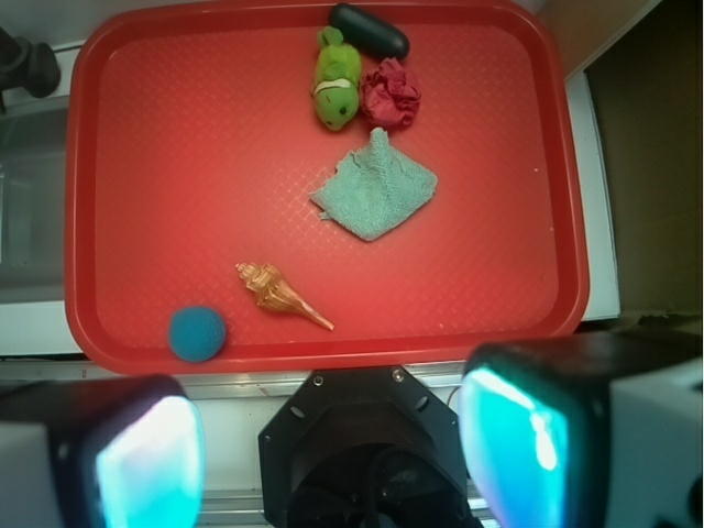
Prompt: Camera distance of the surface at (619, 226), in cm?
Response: 29.4

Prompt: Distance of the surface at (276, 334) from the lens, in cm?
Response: 28.9

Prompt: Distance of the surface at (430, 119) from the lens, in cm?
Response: 30.1

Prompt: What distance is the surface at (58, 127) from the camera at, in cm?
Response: 30.3

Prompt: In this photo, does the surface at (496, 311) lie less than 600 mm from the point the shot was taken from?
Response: yes

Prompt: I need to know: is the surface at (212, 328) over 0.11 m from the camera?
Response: yes

